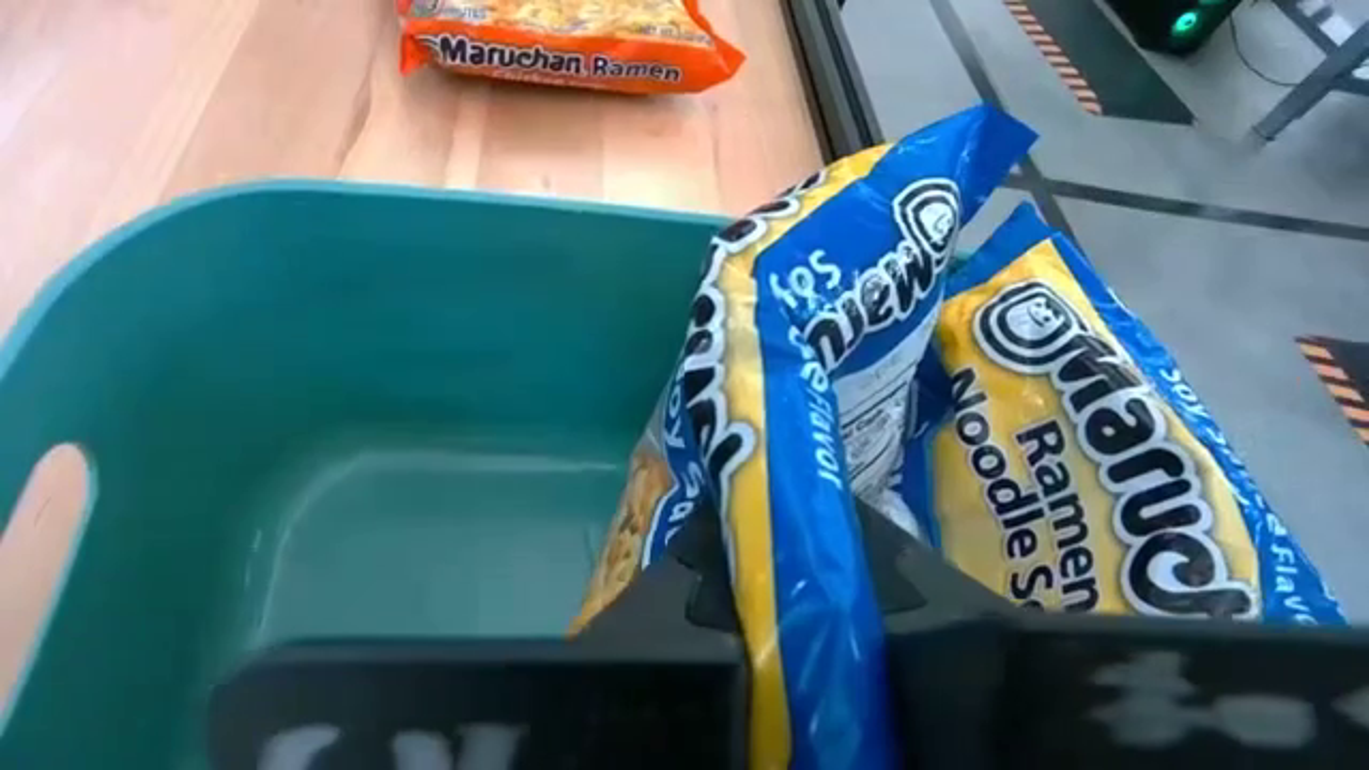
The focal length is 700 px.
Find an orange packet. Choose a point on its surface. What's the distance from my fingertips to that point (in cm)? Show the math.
Where the fingertips would meet: pixel (753, 504), depth ≈ 10.9 cm
Orange packet: pixel (634, 45), depth ≈ 27.0 cm
Forward = object depth − fingertip depth = 27.0 − 10.9 = 16.1 cm
Right of the fingertips ≈ -3.1 cm
Down from the fingertips ≈ -15.1 cm
Straight-line distance = √(forward² + right² + down²) = √(16.1² + (-3.1)² + (-15.1)²) = 22.3 cm
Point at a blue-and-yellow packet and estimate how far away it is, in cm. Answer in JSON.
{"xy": [1081, 493], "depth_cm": 12.2}
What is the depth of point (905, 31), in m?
2.071
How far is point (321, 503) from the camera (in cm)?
17.3
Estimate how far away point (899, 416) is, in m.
0.124
